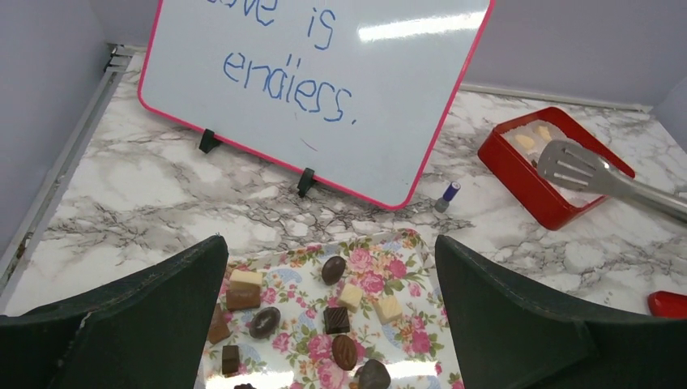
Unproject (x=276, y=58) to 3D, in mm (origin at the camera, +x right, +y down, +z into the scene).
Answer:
(-93, -186, 464)

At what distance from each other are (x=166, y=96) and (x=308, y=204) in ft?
0.839

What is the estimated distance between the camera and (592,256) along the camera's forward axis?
525mm

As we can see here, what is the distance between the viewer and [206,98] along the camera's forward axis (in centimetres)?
48.8

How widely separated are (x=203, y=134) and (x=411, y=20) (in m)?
0.312

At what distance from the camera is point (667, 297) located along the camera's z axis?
496 millimetres

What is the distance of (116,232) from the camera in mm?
413

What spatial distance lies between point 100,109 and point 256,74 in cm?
27.0

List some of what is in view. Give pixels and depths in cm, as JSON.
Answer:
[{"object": "red box", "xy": [518, 166], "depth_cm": 54.5}, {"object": "pink floral tray", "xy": [405, 267], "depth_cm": 45.3}]

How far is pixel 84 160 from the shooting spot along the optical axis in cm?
46.1

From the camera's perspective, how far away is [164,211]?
43.9 cm

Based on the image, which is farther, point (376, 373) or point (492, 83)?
point (492, 83)

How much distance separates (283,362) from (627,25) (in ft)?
2.750

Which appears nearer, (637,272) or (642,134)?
(637,272)

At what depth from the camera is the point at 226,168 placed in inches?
19.53

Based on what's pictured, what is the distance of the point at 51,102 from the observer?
0.483 m

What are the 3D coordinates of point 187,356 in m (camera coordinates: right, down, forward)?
(-0.051, 0.050, 0.112)

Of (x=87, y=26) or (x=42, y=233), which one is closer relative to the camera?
(x=42, y=233)
